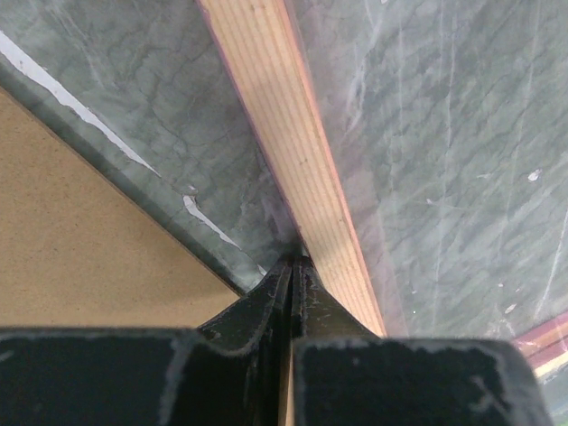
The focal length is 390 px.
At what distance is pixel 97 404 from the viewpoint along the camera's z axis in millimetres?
31

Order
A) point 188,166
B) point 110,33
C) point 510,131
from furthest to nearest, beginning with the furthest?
1. point 510,131
2. point 188,166
3. point 110,33

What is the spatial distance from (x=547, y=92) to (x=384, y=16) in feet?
0.261

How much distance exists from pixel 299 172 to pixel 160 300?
0.223 feet

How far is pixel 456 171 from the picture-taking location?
0.496ft

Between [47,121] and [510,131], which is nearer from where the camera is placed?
[47,121]

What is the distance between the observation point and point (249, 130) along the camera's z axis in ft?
0.391

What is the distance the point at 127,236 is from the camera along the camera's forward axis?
0.406ft

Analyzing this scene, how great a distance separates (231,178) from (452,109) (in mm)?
82

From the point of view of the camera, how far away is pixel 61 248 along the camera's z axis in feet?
0.392

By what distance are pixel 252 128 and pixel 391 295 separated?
0.109 metres

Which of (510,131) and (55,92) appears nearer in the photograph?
(55,92)

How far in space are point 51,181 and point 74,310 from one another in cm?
4.8

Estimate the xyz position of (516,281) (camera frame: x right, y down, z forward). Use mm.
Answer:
(129, 38, 207)

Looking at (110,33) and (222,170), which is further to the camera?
(222,170)

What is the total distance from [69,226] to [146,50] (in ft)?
0.180

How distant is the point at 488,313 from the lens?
217 millimetres

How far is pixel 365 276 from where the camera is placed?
159mm

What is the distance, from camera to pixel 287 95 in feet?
0.347

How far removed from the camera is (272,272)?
0.401 ft

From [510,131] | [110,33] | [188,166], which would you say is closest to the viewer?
[110,33]

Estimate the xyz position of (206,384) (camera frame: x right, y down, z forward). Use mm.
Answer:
(-8, 17, 39)

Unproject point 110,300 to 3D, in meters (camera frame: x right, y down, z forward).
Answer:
(-0.058, 0.029, 0.134)
